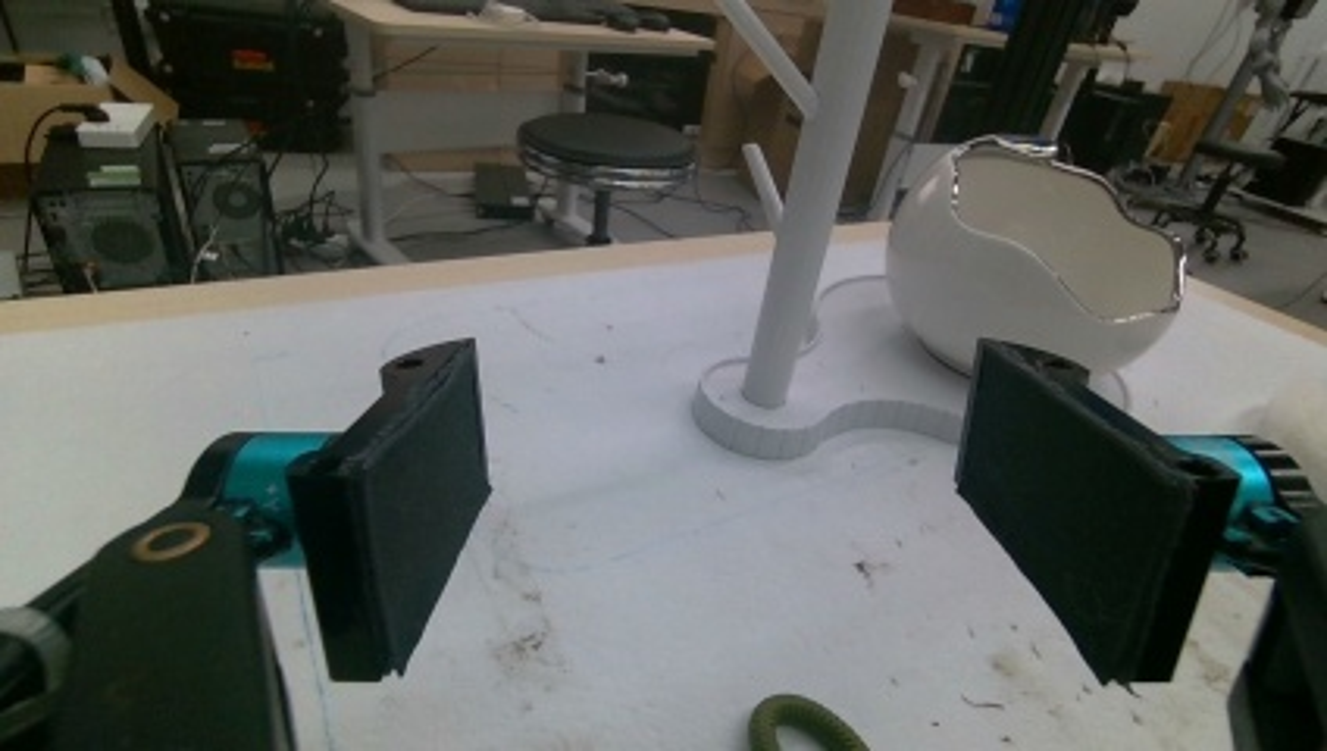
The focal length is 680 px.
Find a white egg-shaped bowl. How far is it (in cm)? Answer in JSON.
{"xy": [1024, 264], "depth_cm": 28.1}
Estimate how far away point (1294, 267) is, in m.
2.943
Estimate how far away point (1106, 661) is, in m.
0.073
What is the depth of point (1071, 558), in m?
0.078
